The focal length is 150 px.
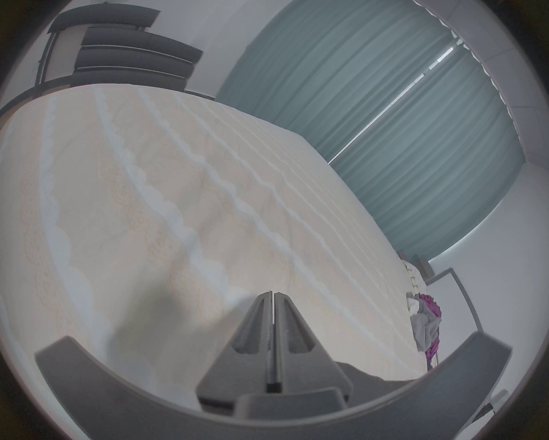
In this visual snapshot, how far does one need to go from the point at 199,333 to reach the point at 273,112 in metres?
1.814

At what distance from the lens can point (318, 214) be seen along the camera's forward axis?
29.2cm

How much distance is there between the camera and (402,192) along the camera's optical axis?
3.800 feet

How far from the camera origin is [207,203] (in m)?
0.132

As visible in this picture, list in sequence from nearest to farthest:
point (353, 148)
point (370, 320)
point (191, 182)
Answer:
1. point (191, 182)
2. point (370, 320)
3. point (353, 148)

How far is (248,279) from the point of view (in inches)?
4.55

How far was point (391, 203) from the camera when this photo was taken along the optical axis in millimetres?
1246

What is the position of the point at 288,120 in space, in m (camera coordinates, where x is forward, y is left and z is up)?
(1.367, -0.151, 1.044)

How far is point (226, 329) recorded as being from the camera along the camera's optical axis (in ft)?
0.268

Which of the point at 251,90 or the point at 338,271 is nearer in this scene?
the point at 338,271

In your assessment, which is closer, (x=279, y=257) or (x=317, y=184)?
(x=279, y=257)

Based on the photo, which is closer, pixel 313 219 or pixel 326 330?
pixel 326 330

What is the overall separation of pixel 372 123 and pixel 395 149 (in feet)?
1.032

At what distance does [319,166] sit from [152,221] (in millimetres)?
731

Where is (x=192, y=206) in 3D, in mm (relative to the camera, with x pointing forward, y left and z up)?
(119, 71, 12)

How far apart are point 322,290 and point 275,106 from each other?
5.831 ft

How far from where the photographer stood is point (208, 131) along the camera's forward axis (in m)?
0.215

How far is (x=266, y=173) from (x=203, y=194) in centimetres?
13.6

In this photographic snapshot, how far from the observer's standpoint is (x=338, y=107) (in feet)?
3.679

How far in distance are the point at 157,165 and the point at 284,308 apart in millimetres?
163

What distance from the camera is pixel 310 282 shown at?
0.163 metres

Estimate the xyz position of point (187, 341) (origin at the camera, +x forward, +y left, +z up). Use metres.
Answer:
(0.063, 0.050, -0.069)

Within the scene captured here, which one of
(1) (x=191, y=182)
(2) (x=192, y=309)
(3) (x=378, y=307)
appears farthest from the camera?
(3) (x=378, y=307)
